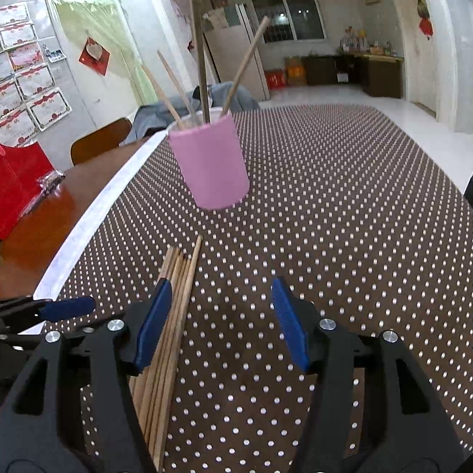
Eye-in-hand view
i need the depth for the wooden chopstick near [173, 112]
~25.2 cm
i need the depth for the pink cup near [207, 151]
~23.5 cm
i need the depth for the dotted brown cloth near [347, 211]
~22.3 cm
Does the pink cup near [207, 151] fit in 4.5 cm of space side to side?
No
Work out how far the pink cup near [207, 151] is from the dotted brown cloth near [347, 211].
~16.8 cm
